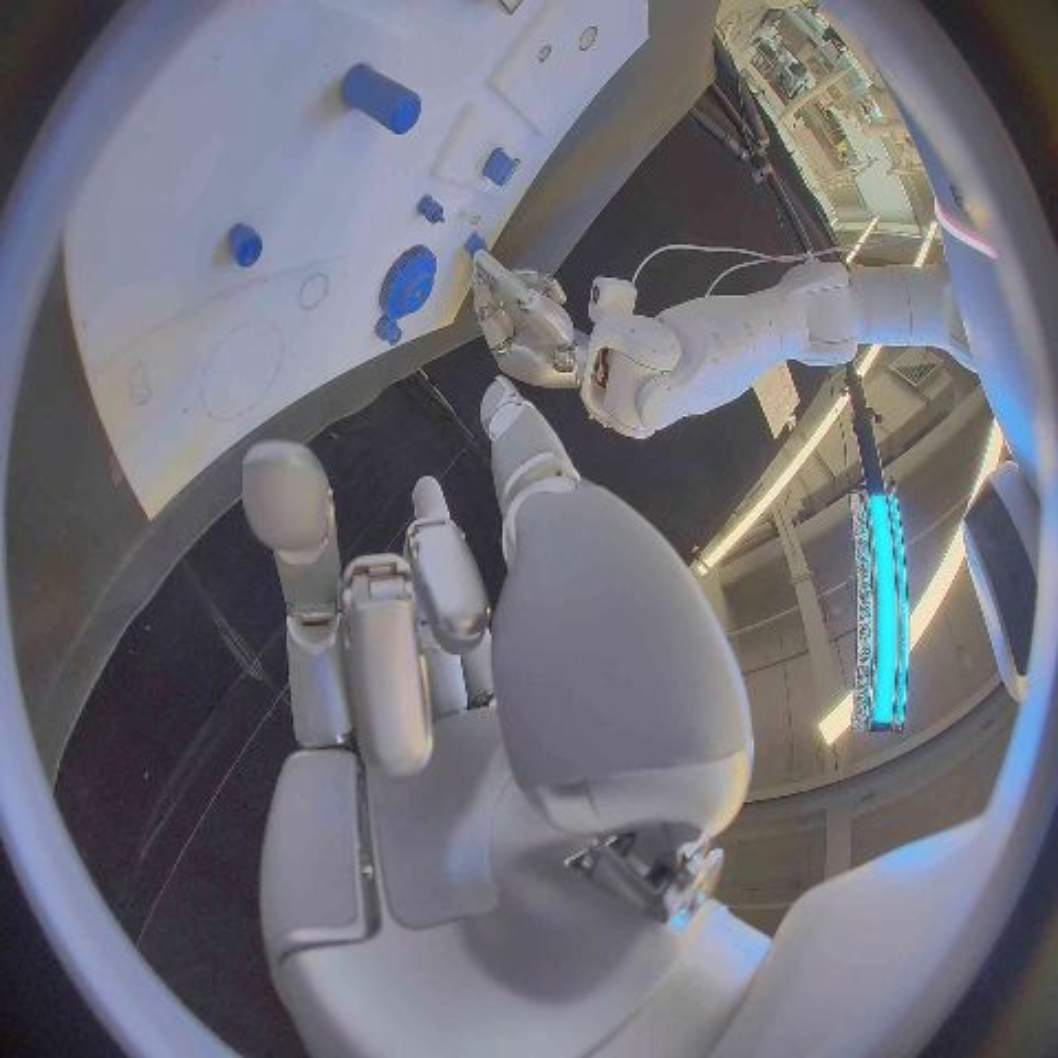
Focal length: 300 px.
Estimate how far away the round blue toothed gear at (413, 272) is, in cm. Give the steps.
True size: about 6.0 cm
Endpoints: (391, 318), (426, 247)
Size in the image = sqrt((426 - 391)^2 + (318 - 247)^2) = 79 px
Depth = focal length * true size / size in the image = 300 * 6.0 / 79 = 22.8 cm
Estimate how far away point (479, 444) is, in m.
0.954
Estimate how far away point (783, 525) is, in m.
2.025
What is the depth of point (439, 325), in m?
0.363
